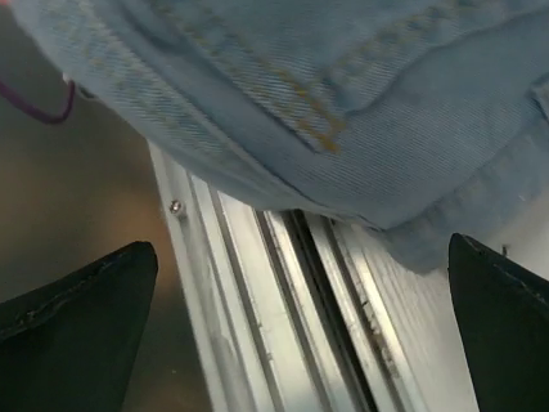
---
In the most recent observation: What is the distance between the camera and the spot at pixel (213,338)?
34 cm.
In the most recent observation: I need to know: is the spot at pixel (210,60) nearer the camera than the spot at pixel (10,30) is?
Yes.
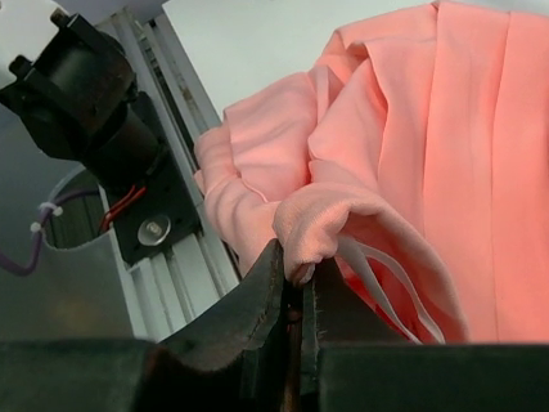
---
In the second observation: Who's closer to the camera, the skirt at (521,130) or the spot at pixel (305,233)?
Closer: the spot at pixel (305,233)
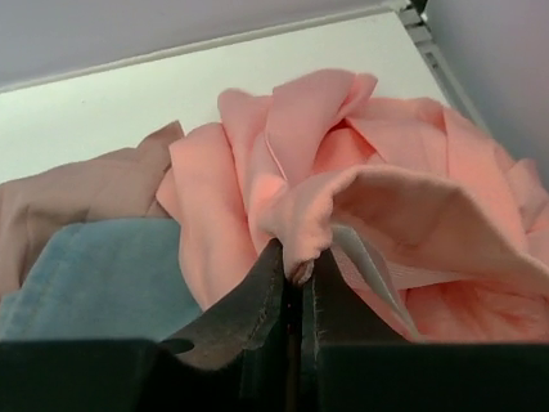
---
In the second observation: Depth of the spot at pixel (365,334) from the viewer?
The spot at pixel (365,334) sits about 8 cm away.
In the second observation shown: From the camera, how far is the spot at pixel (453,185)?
31 cm from the camera.
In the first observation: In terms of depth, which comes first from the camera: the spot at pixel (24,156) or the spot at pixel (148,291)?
The spot at pixel (148,291), I think.
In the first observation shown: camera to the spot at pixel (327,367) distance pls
That's 29 cm.
